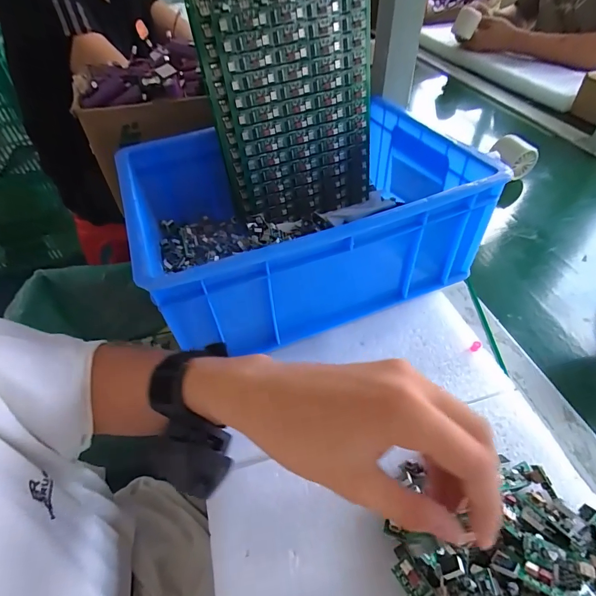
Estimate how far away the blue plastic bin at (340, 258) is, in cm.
40.3
